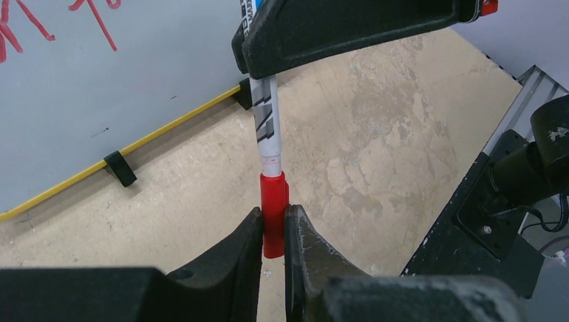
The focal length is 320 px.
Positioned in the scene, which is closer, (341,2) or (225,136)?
(341,2)

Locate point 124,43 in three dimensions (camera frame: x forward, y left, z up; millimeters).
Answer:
(248, 124, 91)

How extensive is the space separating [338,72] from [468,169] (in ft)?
0.71

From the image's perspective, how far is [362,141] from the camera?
38.4cm

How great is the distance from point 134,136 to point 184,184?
62 mm

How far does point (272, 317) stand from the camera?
273mm

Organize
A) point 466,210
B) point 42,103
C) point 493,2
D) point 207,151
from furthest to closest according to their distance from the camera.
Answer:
point 466,210 → point 207,151 → point 42,103 → point 493,2

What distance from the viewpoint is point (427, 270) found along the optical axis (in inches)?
12.73

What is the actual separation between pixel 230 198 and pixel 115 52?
6.20 inches

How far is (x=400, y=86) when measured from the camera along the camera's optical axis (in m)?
0.45

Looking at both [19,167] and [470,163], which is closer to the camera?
[19,167]

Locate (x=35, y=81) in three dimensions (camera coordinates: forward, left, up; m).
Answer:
(0.219, 0.169, 0.054)

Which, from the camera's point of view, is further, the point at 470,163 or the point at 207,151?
the point at 470,163

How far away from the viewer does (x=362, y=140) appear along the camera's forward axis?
38.5 centimetres

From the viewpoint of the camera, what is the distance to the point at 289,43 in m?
0.11

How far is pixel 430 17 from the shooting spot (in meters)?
0.12

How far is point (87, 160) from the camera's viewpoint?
26.8 cm

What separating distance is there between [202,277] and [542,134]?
37.1 centimetres

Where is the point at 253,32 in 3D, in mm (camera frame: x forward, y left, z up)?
(105, 10, 43)

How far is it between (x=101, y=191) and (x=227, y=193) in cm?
11.1

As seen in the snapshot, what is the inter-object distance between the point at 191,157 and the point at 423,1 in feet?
0.85

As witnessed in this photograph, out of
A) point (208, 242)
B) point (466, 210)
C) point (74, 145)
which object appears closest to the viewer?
point (74, 145)

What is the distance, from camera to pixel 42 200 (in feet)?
0.89
